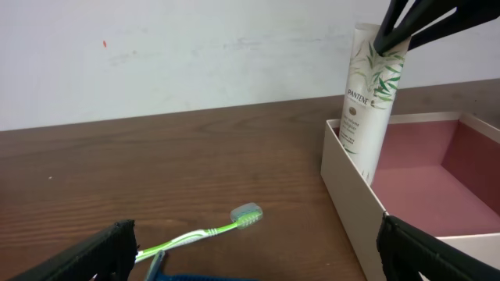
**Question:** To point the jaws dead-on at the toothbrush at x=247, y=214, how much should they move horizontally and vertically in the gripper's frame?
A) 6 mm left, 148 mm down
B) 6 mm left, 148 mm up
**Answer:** A

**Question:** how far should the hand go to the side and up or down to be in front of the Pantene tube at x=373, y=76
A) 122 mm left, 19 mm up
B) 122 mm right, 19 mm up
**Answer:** B

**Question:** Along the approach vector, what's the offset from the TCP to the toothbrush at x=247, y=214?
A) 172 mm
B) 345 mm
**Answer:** A

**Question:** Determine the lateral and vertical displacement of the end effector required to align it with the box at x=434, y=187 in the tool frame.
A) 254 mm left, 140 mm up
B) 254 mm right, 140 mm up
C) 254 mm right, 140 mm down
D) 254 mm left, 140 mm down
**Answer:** C

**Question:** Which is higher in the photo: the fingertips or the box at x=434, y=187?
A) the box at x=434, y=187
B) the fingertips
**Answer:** A

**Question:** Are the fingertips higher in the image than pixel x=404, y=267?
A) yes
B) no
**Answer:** A

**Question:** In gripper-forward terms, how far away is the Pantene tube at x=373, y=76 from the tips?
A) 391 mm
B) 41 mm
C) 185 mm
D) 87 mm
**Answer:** C

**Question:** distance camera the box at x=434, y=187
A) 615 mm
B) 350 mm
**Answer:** B

